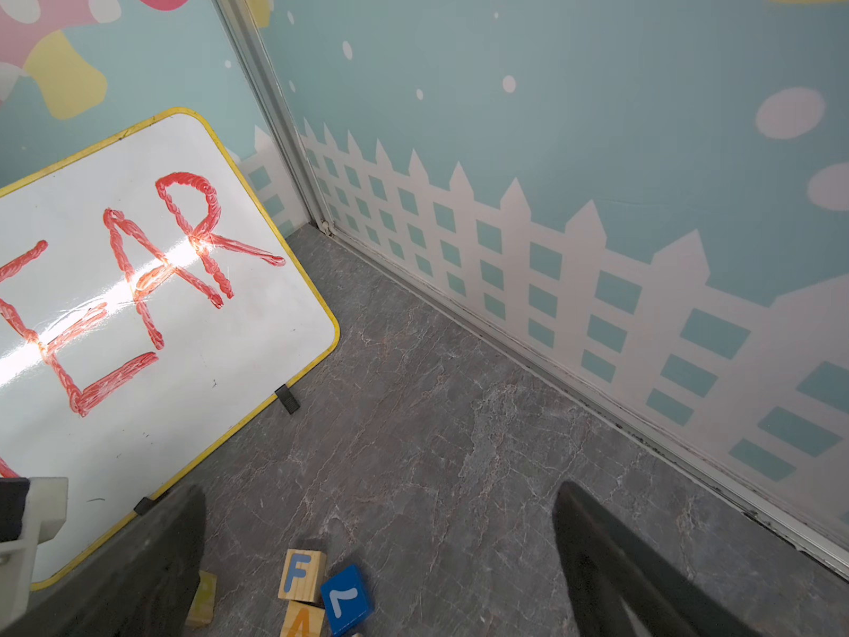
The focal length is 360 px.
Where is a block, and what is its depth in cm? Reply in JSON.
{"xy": [301, 580], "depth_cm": 27.6}
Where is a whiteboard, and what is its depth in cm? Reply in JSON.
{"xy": [209, 363], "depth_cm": 36.5}
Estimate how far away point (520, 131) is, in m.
0.263
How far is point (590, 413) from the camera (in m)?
0.315
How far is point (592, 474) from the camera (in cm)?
28.5
